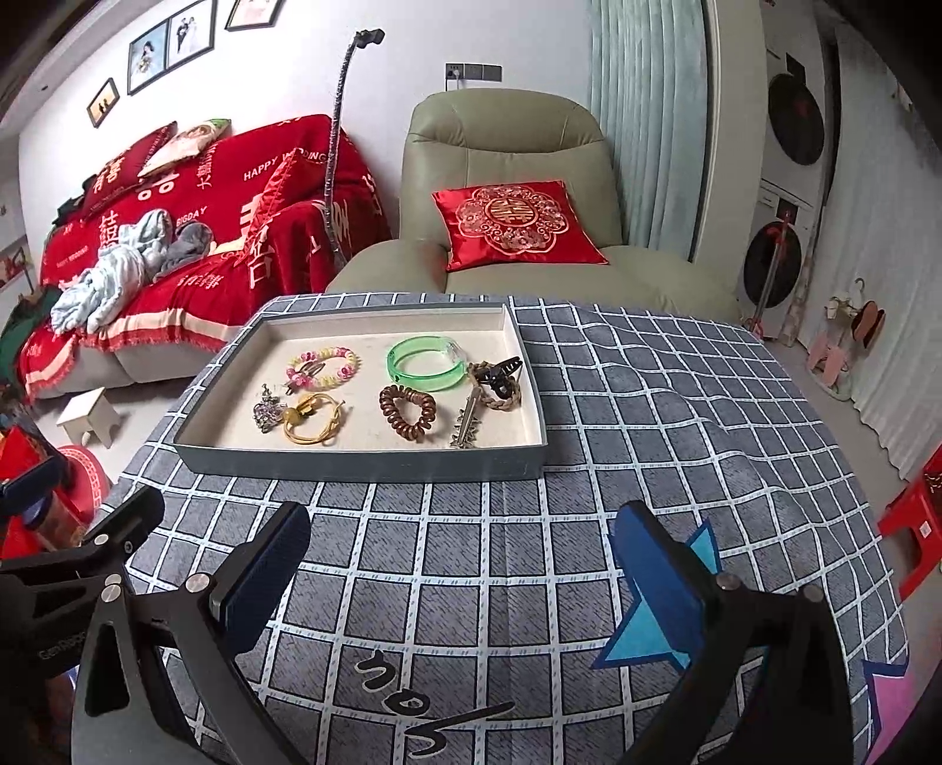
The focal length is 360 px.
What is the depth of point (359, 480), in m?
0.245
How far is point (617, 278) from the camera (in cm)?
76.5
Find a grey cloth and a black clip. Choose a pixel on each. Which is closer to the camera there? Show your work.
Grey cloth: at (488, 593), depth ≈ 18.6 cm
Black clip: at (495, 375), depth ≈ 30.9 cm
Compare the depths: 18.6 < 30.9
Closer to the camera: grey cloth
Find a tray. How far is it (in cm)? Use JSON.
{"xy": [384, 452], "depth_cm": 22.5}
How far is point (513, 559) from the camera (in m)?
0.203
